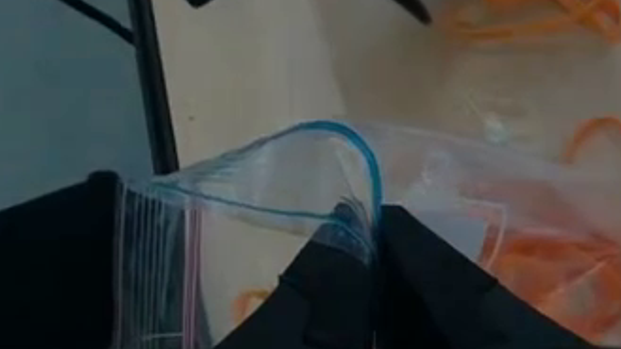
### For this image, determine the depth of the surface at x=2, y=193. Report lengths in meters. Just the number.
1.734

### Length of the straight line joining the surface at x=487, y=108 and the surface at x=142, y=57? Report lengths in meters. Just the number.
0.249

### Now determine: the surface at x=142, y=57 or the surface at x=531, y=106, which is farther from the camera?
surface at x=142, y=57

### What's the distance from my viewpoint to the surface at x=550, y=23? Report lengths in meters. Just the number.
0.283

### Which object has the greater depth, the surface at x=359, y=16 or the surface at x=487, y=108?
surface at x=359, y=16

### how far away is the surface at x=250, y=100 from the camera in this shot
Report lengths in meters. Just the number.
0.367

